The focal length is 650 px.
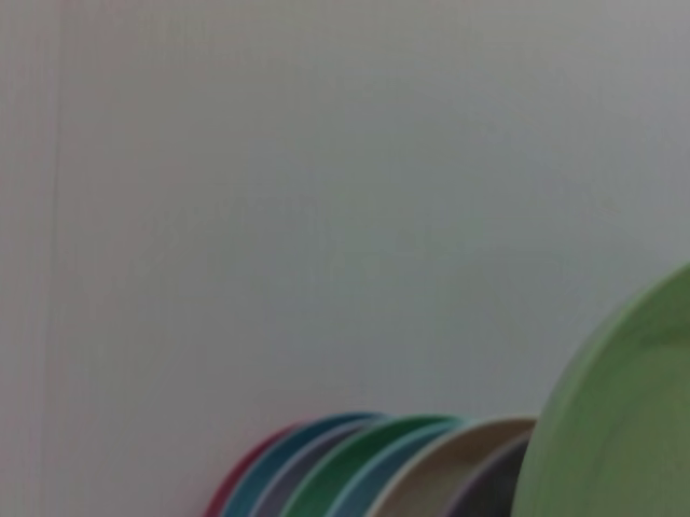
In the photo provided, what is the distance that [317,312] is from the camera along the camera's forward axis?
437 millimetres

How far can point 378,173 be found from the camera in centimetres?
46.1

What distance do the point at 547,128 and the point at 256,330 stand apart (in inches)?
9.80

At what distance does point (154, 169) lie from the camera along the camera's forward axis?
42.9 centimetres

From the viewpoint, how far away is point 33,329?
400 mm

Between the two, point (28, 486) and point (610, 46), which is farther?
point (610, 46)

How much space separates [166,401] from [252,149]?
0.174 meters

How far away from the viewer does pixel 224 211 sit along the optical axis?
0.435m

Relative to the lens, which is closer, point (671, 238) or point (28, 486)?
point (28, 486)

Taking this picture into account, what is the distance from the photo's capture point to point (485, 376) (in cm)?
43.5

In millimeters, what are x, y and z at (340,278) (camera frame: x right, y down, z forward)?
(2, 12, 444)

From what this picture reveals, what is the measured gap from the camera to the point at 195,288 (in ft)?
1.387

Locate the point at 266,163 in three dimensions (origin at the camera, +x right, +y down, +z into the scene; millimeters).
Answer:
(-48, -67, 446)

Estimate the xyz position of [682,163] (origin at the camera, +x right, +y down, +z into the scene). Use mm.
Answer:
(251, -72, 483)

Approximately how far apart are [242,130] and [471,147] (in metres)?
0.161

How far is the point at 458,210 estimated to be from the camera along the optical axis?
0.456 m

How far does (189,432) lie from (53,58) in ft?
0.831

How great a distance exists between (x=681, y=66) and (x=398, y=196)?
23.7 cm

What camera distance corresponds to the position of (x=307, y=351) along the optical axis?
432mm

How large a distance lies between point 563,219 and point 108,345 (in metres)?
0.312
